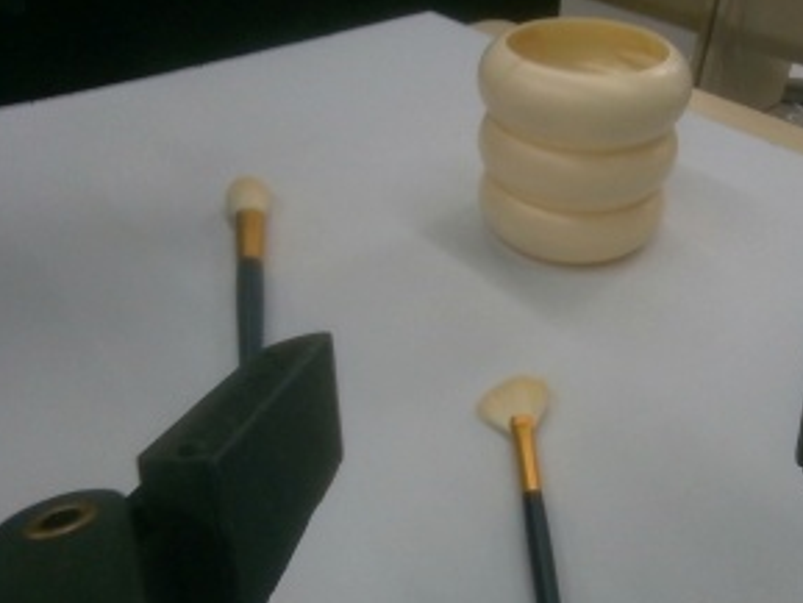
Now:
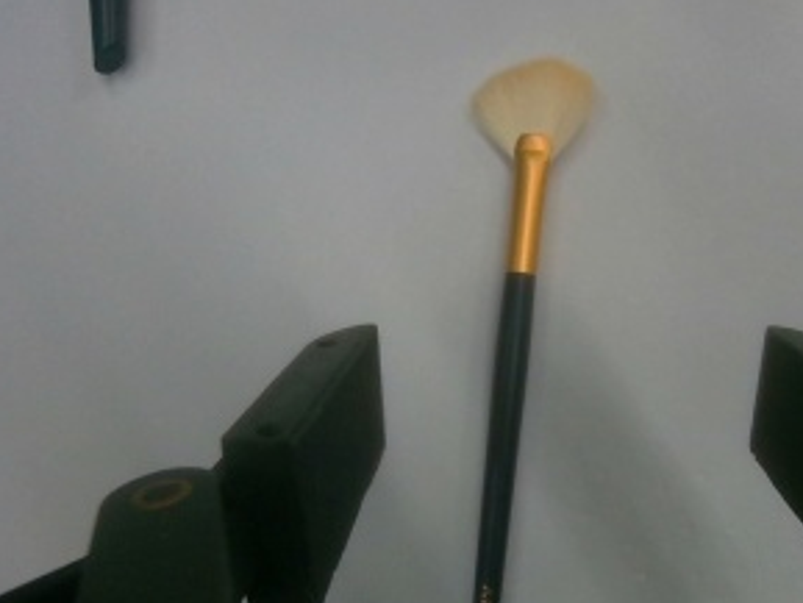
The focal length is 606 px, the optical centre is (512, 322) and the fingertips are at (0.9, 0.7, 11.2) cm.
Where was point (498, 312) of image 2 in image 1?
[523, 524]
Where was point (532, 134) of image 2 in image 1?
[517, 415]
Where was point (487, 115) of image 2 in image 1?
[487, 411]
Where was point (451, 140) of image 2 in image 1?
[466, 429]
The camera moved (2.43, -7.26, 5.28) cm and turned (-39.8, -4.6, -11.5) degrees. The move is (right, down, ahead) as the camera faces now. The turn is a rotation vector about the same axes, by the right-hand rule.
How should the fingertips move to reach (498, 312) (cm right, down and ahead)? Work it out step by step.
In image 1: (523, 524)
Lens distortion: small
Corrected for the turn = (523, 524) rotated by (39.8, 4.6, 11.5) degrees = (577, 91)
Parallax in y = 91 − 312 = -221 px
Pixels from centre = 91 − 322 = -231 px
Depth = (focal length × move down − pixels from centre × move ahead) ÷ parallax = (606 × (-7.26) − (-231) × 5.28) ÷ (-221) = (-4399.56 − (-1219.68)) ÷ (-221) = -3179.88 ÷ (-221) = 14.4 cm
Right of the camera = (x − centre x) × depth ÷ focal length = (498 − 512) × 14.4 ÷ 606 = -0.3 cm
Down from the camera = (y − centre y) × depth ÷ focal length = (312 − 322) × 14.4 ÷ 606 = -0.2 cm
Offset = (right, down, depth) − fingertips = (-0.3, -0.2, 14.4) − (0.9, 0.7, 11.2) = (-1.2, -0.9, 3.2) cm
Would the fingertips close on that exact spot? no
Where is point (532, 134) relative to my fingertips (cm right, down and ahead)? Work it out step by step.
In image 1: (517, 415)
Lens distortion: small
Corrected for the turn = (517, 415) rotated by (39.8, 4.6, 11.5) degrees = (599, -36)
Parallax in y = -36 − 134 = -170 px
Pixels from centre = -36 − 322 = -358 px
Depth = (focal length × move down − pixels from centre × move ahead) ÷ parallax = (606 × (-7.26) − (-358) × 5.28) ÷ (-170) = (-4399.56 − (-1890.24)) ÷ (-170) = -2509.32 ÷ (-170) = 14.8 cm
Right of the camera = (x − centre x) × depth ÷ focal length = (532 − 512) × 14.8 ÷ 606 = 0.5 cm
Down from the camera = (y − centre y) × depth ÷ focal length = (134 − 322) × 14.8 ÷ 606 = -4.6 cm
Offset = (right, down, depth) − fingertips = (0.5, -4.6, 14.8) − (0.9, 0.7, 11.2) = (-0.4, -5.3, 3.6) cm
Would the fingertips close on that exact spot? no
